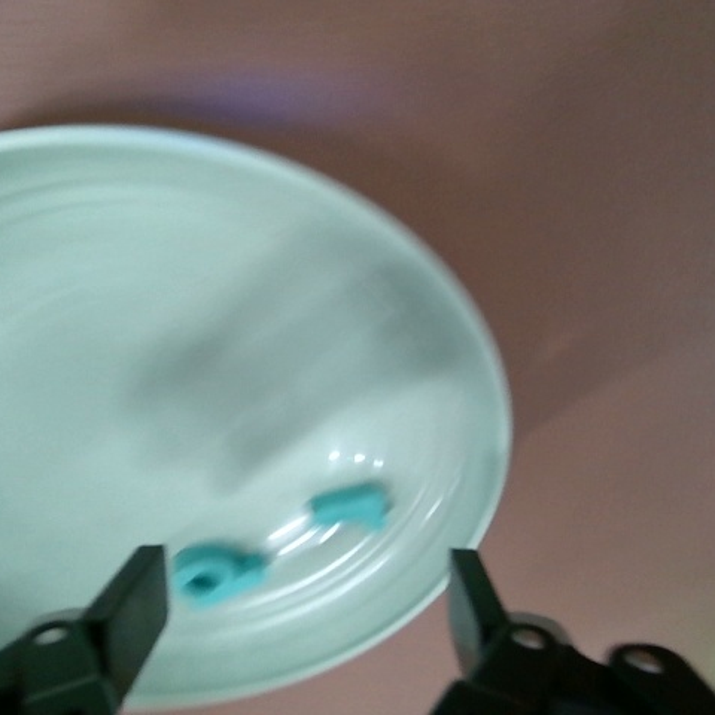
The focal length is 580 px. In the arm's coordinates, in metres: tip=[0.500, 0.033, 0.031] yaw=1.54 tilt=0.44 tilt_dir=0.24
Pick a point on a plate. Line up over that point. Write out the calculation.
Plate: pixel (149, 335)
Spot straight below the gripper: (304, 489)
Error right in the picture ≈ -0.039 m
Error up in the picture ≈ 0.062 m
Picture right, in the arm's axes = (cos(yaw), sin(yaw)) = (cos(1.54), sin(1.54)) = (0.031, 1.000)
Picture up, in the arm's axes = (-sin(yaw), cos(yaw)) = (-1.000, 0.031)
Move = error right · picture right + error up · picture up = -0.039 · (0.031, 1.000) + 0.062 · (-1.000, 0.031) = (-0.063, -0.037) m
Target = tip + move = (0.500, 0.033) + (-0.063, -0.037) = (0.437, -0.004) m
Distance to move = √((-0.063)² + (-0.037)²) = 0.073 m
Lined up before the move (within 0.02 m)? 0.073 ≥ 0.02, so no
